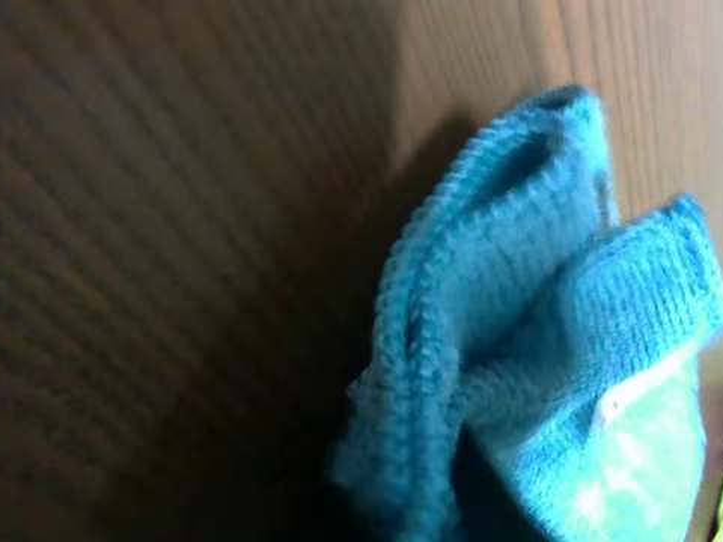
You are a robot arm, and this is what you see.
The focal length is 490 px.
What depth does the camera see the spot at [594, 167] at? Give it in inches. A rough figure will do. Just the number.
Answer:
4
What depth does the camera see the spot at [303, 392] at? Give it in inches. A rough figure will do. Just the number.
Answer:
3
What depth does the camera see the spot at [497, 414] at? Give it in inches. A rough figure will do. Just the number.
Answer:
3
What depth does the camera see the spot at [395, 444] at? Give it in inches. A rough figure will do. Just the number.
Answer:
3
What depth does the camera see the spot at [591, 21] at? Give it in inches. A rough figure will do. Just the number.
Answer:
5
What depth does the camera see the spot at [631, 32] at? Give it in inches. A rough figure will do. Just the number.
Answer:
6
